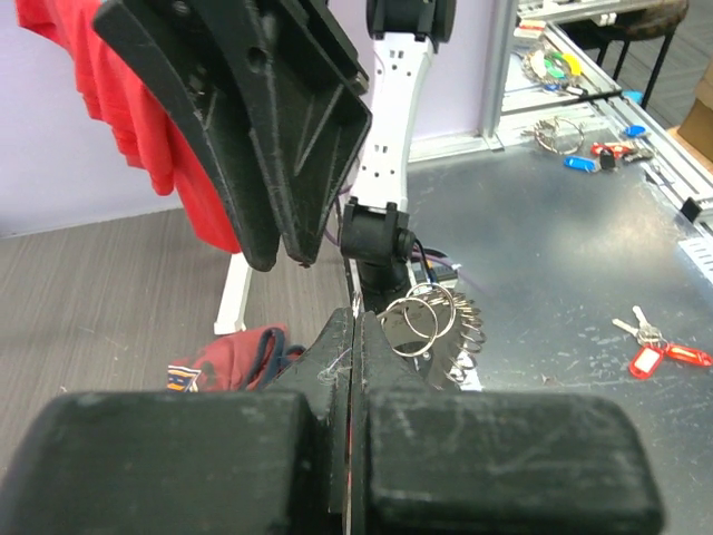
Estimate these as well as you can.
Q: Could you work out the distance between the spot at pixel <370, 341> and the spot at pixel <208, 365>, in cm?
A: 45.6 centimetres or so.
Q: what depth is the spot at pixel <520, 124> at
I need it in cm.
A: Approximately 81.6 centimetres.
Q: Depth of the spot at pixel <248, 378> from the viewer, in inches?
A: Looks like 20.2 inches.
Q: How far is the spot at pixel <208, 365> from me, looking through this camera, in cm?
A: Depth: 52.0 centimetres.
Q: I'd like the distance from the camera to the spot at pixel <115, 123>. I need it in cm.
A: That's 42.7 centimetres.
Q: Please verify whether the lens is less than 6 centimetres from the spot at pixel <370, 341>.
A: no
